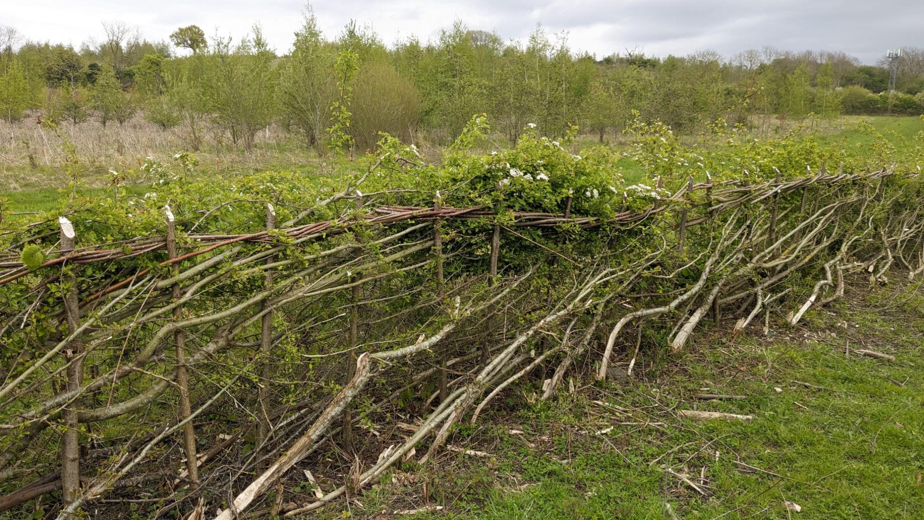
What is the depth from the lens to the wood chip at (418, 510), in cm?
300.0
